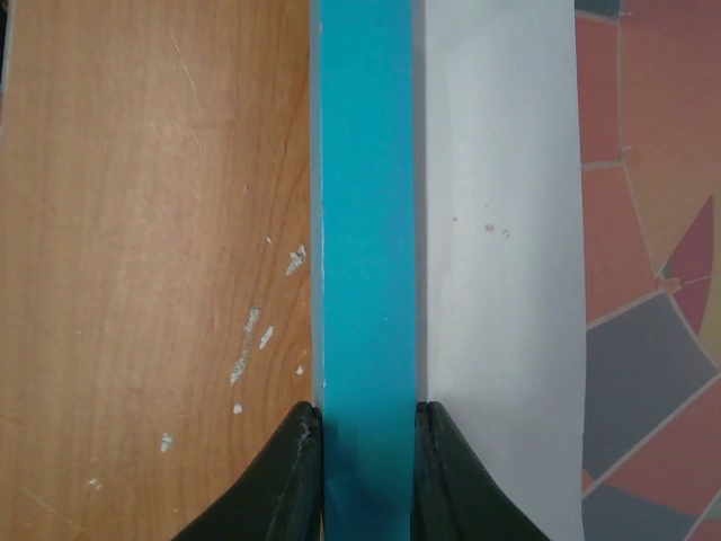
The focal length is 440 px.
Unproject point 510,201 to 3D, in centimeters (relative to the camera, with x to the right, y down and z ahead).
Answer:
(6.1, -2.7, 17.9)

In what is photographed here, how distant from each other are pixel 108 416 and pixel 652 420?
23.6cm

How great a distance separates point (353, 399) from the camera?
0.087 metres

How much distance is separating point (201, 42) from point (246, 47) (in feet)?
0.061

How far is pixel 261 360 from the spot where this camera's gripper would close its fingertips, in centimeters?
9.6

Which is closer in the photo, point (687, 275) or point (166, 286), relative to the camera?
point (166, 286)

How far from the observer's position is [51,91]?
178 millimetres

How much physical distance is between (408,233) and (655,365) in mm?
170

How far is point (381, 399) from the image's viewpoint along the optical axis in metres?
0.088

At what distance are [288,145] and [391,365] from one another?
12.3cm

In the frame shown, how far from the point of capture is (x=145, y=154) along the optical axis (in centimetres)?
18.0

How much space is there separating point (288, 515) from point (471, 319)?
12.7cm

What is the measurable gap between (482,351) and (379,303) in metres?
0.102

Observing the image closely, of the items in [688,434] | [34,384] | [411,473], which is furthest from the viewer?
[688,434]

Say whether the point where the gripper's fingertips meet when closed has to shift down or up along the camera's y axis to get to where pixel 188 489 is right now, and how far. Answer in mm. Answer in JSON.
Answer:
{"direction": "down", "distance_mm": 58}

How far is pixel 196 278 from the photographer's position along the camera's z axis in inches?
7.10

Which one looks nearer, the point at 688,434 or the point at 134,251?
the point at 134,251

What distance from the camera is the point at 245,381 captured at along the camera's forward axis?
181 mm

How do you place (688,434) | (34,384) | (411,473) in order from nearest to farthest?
(411,473), (34,384), (688,434)

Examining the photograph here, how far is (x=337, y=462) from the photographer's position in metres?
0.085

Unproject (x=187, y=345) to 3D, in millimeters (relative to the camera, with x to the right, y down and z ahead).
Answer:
(-71, 32, 180)

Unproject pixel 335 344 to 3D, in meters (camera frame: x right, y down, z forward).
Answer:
(-0.005, 0.015, 0.088)

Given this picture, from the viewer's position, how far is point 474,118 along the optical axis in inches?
6.85

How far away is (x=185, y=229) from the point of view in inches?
7.10

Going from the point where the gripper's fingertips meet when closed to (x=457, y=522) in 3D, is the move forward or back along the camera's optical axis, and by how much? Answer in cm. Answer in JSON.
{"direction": "back", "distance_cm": 3.8}

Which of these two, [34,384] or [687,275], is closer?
[34,384]

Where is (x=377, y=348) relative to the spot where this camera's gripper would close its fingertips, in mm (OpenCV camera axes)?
(2, -16, -6)
